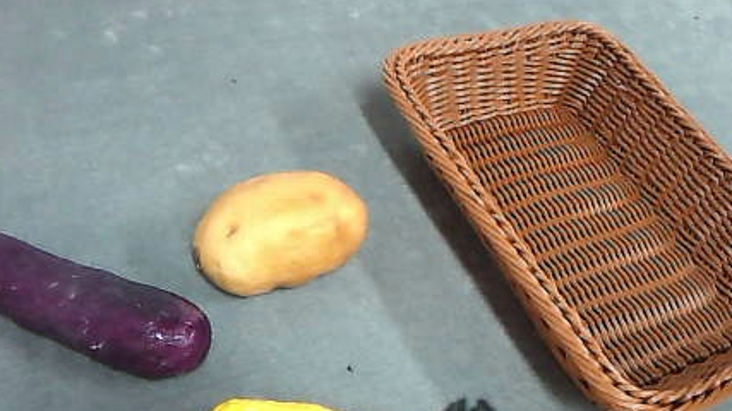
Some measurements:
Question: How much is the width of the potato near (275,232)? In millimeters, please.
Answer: 60 millimeters

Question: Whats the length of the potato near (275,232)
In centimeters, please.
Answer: 9.2 centimeters

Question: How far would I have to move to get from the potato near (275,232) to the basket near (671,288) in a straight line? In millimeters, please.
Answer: 252 millimeters

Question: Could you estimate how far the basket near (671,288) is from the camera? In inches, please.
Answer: 19.7 inches

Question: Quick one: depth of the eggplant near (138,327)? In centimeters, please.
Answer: 36.1 centimeters

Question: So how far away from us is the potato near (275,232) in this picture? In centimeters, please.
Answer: 40.0 centimeters

